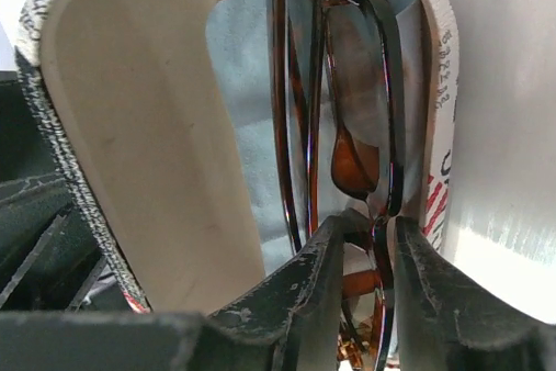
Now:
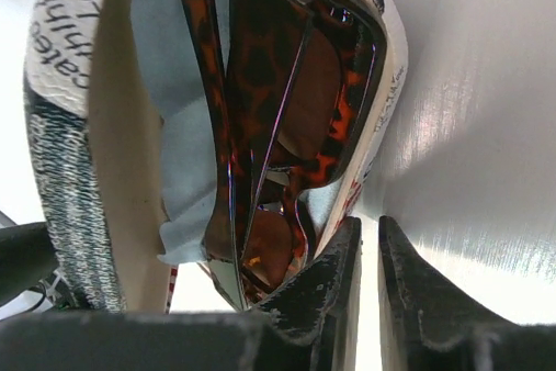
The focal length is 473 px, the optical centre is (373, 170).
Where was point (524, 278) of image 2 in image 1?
out of view
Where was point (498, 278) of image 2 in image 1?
out of view
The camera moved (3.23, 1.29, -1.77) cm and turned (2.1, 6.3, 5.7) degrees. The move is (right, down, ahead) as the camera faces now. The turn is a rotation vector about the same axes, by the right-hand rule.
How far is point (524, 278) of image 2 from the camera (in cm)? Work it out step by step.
Match in image 1: out of view, so can't triangulate
Depth ≈ 12.8 cm
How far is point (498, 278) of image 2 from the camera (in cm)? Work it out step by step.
Match in image 1: out of view, so can't triangulate
Depth ≈ 13.3 cm
